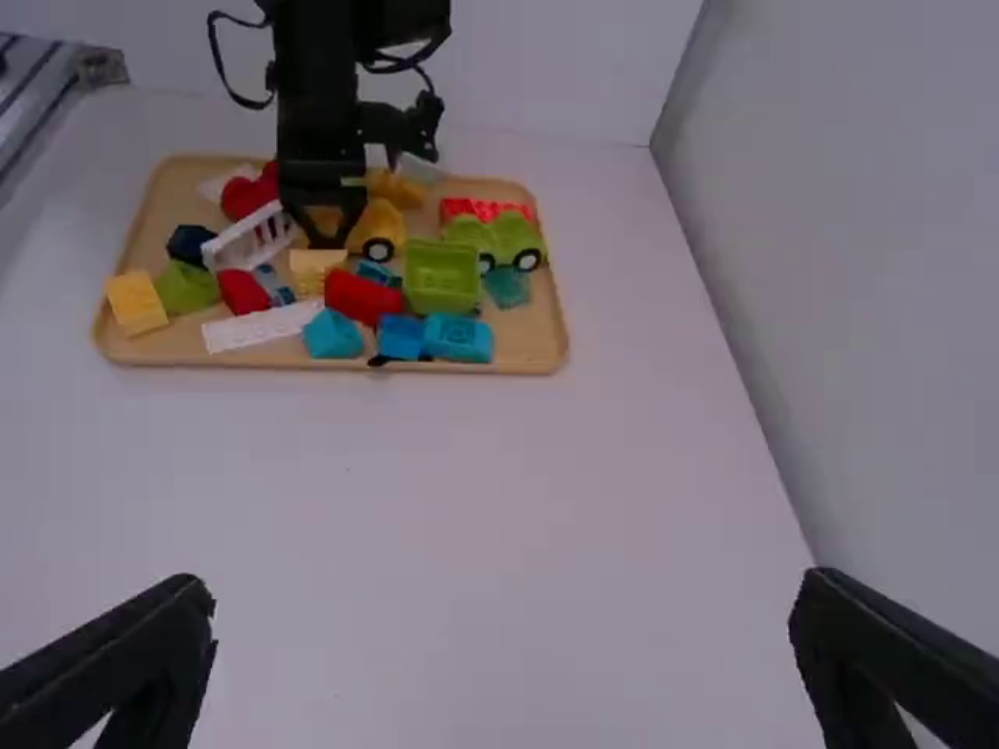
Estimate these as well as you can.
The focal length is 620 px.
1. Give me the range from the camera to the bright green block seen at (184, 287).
about 0.479 m
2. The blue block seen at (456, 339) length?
about 0.058 m
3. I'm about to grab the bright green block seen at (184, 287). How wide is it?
about 0.043 m
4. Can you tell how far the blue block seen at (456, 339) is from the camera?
about 0.503 m
